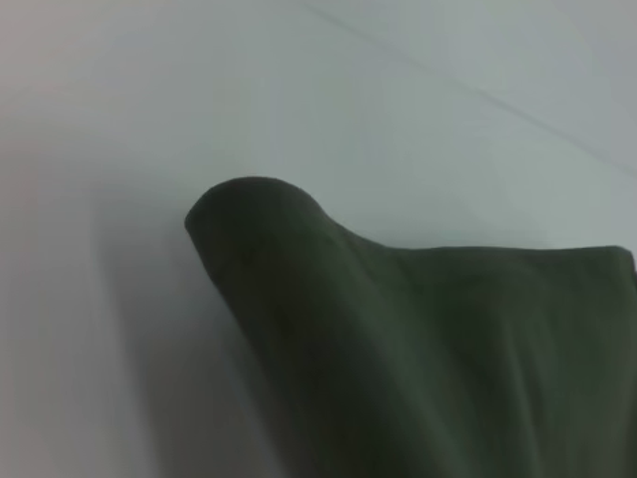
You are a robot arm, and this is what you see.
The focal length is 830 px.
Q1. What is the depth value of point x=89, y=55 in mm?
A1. about 269 millimeters

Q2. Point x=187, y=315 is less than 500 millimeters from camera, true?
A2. yep

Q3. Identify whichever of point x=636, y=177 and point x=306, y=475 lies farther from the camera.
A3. point x=636, y=177

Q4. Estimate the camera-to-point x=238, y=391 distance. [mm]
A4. about 246 millimeters

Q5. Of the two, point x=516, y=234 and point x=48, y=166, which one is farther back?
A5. point x=516, y=234

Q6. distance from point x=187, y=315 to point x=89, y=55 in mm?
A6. about 93 millimeters

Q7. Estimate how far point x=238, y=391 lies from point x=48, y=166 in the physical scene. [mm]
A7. about 86 millimeters

